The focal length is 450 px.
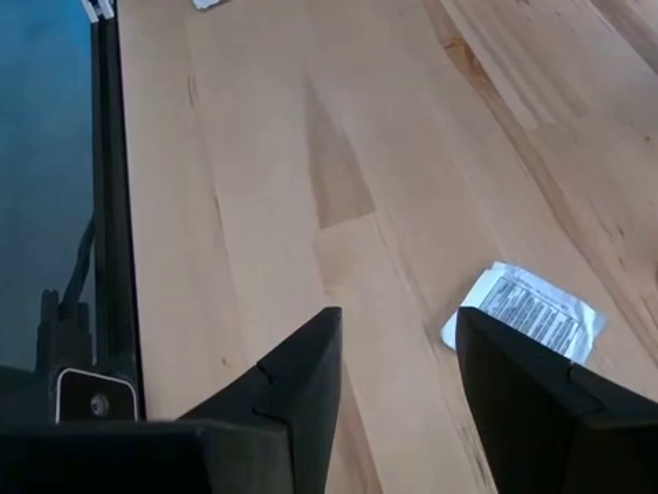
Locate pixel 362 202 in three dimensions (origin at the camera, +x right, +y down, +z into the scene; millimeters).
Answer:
(18, -24, 238)

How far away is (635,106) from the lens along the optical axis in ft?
0.768

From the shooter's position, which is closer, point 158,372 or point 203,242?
point 158,372

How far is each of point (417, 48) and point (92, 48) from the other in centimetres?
23.8

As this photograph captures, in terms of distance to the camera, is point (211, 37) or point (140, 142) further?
point (211, 37)

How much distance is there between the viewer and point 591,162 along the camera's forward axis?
0.734 ft

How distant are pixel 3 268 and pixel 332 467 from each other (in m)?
0.214

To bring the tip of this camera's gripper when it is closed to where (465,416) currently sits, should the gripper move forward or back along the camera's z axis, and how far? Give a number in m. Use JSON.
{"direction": "forward", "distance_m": 0.073}

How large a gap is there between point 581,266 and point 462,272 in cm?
5.5

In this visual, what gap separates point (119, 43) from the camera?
33.7 cm

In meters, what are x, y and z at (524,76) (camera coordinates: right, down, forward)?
(0.117, -0.102, 0.257)

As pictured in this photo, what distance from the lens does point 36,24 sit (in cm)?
36.4

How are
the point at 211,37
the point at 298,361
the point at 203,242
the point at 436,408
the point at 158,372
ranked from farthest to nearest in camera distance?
the point at 211,37 → the point at 203,242 → the point at 158,372 → the point at 436,408 → the point at 298,361

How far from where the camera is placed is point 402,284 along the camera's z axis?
0.213 metres

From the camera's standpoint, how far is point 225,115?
0.933 ft

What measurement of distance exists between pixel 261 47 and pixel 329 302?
0.194 metres

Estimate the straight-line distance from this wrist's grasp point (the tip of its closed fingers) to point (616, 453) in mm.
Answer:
62

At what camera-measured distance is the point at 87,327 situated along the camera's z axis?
207 millimetres

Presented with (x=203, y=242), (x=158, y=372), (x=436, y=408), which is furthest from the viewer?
(x=203, y=242)

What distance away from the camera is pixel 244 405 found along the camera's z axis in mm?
62

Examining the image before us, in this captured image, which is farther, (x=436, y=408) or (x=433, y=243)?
(x=433, y=243)

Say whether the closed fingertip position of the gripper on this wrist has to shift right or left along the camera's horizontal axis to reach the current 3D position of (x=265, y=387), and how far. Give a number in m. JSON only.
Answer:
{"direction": "left", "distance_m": 0.028}

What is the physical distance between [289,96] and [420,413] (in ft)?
0.660

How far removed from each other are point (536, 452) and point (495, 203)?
175 mm

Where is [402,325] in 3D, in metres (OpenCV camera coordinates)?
(0.034, 0.036, 0.204)

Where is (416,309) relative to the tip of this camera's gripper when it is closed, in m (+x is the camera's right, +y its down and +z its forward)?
(0.022, 0.010, 0.098)

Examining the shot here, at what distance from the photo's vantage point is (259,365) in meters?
0.075
